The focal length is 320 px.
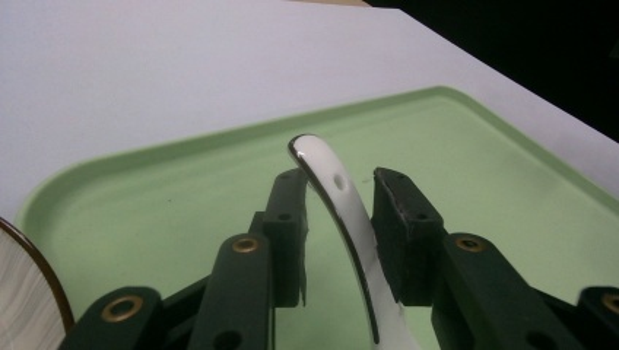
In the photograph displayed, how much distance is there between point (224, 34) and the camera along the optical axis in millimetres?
299

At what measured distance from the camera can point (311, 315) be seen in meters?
0.14

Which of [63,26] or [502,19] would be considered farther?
[502,19]

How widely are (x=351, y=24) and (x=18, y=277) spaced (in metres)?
0.44

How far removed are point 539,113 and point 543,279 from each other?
0.31m

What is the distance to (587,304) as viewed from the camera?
57mm

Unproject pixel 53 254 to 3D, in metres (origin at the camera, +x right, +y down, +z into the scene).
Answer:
(-0.098, 0.030, 0.120)

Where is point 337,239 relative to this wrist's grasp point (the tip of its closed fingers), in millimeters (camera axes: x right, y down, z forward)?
(5, 27, 55)

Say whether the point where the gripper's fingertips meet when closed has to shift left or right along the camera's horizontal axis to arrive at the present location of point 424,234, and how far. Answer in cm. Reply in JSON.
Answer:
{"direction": "right", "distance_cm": 1.7}

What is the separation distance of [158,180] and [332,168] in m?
0.11

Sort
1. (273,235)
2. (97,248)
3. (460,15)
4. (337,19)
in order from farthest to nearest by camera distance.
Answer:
1. (460,15)
2. (337,19)
3. (97,248)
4. (273,235)

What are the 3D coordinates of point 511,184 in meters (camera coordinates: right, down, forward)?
(0.169, 0.008, 0.264)

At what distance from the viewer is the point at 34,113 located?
0.17 m

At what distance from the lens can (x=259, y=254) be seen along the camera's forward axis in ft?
0.22

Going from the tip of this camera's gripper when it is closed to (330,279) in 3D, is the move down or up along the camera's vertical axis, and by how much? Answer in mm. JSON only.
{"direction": "down", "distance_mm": 42}

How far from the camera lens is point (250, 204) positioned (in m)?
0.17

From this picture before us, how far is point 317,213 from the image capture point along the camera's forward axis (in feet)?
0.58

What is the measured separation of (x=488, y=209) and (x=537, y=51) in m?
0.82

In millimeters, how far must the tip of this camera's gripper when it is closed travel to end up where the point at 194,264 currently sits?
70

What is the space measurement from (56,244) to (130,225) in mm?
26

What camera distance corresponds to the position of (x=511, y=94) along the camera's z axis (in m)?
0.43

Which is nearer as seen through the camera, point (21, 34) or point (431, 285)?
point (431, 285)

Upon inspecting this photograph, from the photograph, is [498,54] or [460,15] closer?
[498,54]

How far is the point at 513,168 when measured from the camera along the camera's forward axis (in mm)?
284

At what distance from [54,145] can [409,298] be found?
7.07 inches

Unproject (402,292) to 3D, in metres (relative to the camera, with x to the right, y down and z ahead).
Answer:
(0.023, 0.029, 0.079)

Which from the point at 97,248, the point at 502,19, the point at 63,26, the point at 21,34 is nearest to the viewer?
the point at 97,248
